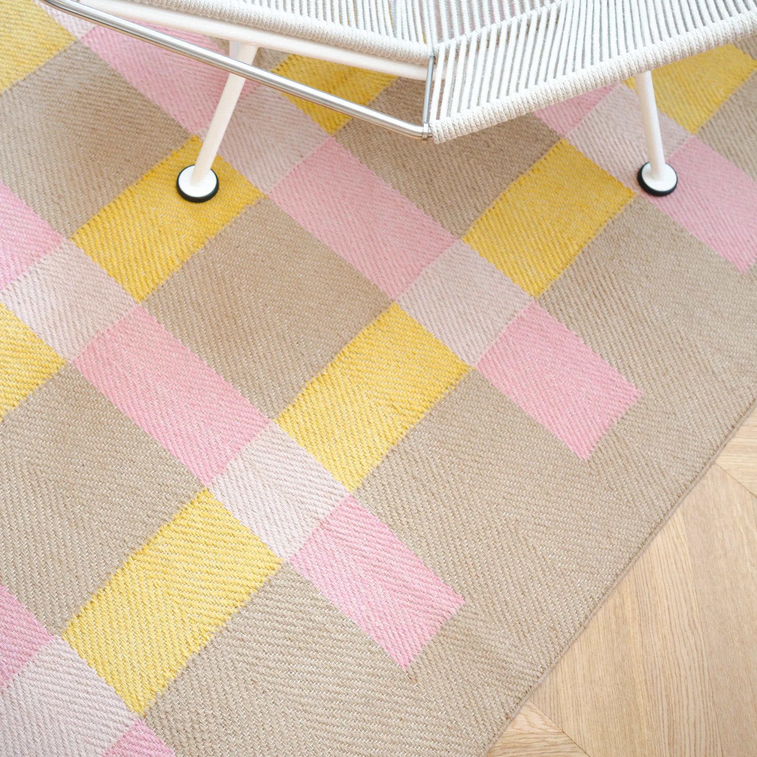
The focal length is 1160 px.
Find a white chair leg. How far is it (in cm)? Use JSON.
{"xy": [202, 169], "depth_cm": 127.5}
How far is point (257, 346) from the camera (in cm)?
126.2
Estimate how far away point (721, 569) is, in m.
1.252
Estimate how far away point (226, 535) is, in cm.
119.3
